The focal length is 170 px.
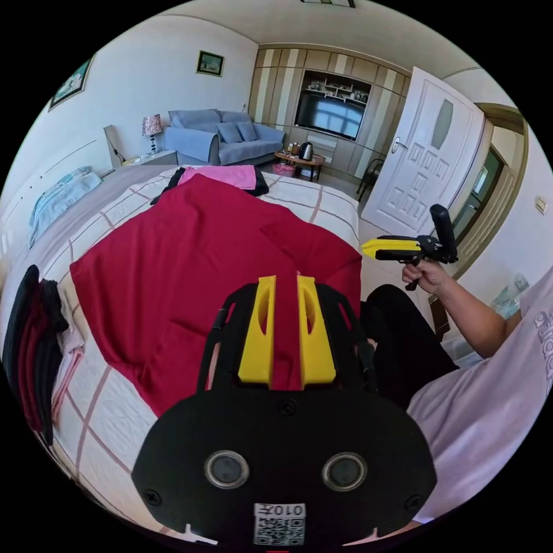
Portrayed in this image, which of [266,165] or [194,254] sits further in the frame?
[266,165]

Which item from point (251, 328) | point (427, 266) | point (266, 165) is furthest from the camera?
point (266, 165)

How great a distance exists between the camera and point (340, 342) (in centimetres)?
7.3

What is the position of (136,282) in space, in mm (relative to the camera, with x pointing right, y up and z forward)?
(-282, -11, 263)

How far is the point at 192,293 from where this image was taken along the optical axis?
27.0 centimetres

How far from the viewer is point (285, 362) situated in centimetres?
22.5

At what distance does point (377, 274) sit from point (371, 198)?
1.06 meters

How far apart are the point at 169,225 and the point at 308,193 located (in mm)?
508

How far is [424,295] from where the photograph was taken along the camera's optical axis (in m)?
1.20

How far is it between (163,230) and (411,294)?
175.5 cm

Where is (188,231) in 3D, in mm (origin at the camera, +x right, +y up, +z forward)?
(-219, 112, 372)

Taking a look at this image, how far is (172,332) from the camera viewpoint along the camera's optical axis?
216 mm

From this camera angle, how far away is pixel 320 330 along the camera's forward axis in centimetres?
8.0

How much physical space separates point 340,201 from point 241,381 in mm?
693

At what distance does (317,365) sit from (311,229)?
1.290 ft

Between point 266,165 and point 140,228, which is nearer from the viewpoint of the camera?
point 140,228

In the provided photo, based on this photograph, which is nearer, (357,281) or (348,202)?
(357,281)

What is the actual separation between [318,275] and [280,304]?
0.366 ft

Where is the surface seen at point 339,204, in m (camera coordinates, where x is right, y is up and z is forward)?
(0.243, 0.283, 0.581)

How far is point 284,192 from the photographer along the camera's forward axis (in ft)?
1.92

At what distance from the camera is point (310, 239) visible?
1.287ft

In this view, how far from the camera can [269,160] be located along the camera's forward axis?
2.52m

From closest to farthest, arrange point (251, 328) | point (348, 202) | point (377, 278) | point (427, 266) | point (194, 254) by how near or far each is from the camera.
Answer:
point (251, 328) → point (427, 266) → point (194, 254) → point (348, 202) → point (377, 278)
